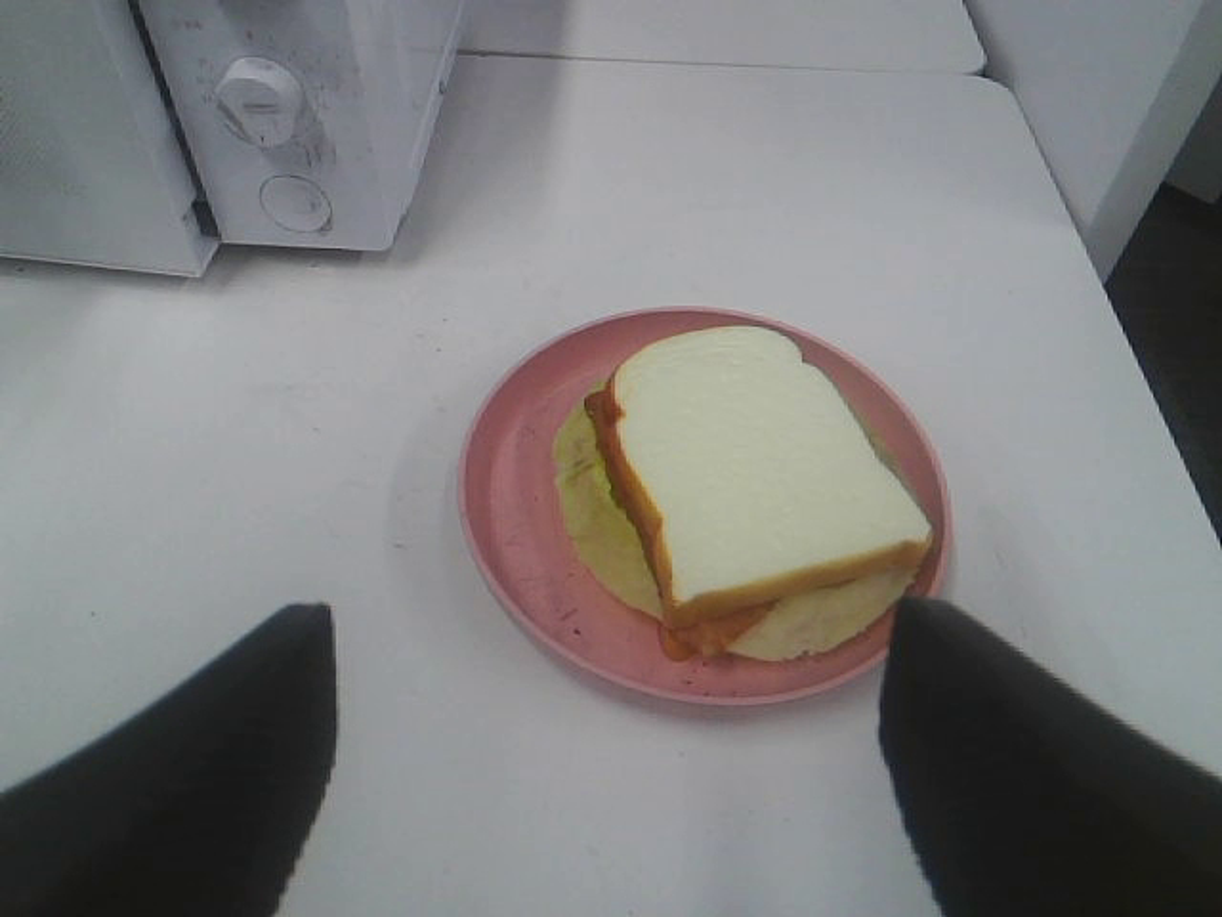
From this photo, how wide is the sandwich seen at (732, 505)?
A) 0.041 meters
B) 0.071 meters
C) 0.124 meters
C) 0.124 meters
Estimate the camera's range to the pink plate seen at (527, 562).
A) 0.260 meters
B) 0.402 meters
B) 0.402 meters
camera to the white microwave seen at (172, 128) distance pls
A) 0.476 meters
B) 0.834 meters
A) 0.476 meters
